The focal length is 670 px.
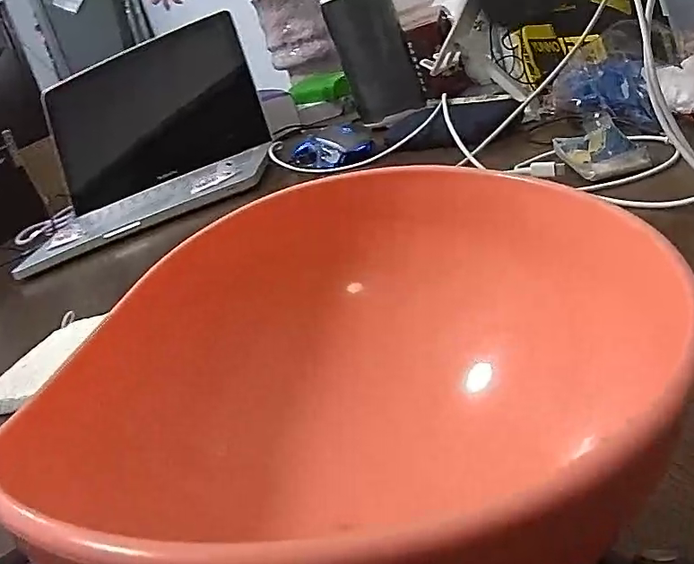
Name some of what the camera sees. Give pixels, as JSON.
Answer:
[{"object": "orange bowl", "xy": [351, 383]}]

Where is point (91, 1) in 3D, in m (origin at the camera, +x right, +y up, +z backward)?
(-1.203, 1.387, -2.827)

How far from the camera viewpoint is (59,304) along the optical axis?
22.89 inches

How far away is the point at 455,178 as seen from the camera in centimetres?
16.7

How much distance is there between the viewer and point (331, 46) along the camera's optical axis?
3.620 feet

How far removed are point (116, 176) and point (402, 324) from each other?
843mm

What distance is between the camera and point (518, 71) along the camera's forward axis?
69.9 cm

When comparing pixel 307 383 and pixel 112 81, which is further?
pixel 112 81

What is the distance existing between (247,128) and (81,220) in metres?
0.268

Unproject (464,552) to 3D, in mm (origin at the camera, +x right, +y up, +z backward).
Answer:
(12, -27, -62)

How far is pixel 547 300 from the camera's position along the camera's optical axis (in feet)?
0.486

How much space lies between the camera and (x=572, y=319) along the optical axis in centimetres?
14.1

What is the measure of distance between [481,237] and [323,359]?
52 millimetres

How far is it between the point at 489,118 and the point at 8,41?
4219mm

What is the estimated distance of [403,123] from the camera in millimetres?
665

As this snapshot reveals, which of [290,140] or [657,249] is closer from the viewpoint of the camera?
[657,249]

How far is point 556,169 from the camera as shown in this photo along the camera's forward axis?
1.363 ft

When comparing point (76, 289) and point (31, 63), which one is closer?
point (76, 289)
